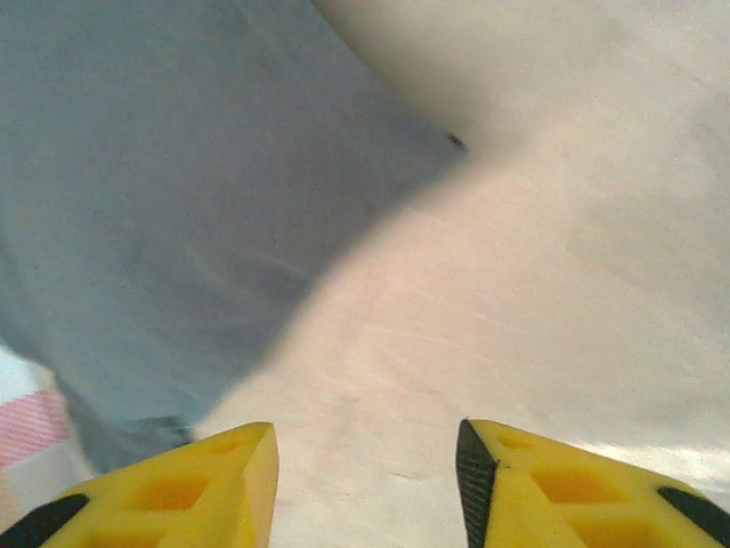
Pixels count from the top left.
> Compared with the surface at (601, 66), is the surface at (42, 481) closer to the camera?
No
> Of the two, the surface at (246, 470) and the surface at (448, 19), which is closest to the camera?
The surface at (246, 470)
> How far off is the surface at (700, 312) from whoever took this picture? Answer in inches.
About 5.5in
> Less than 8.8in between the lens and the surface at (710, 240)?
Yes
> how far the surface at (710, 240) from the surface at (601, 66)
Answer in inches.
About 2.5in
> Tell me the distance between the camera and the surface at (477, 254). Answer in inches.
About 7.2in
> How far apart are the surface at (700, 312) and the surface at (477, 254) in real space, point to point? Answer in inches.
About 3.0in
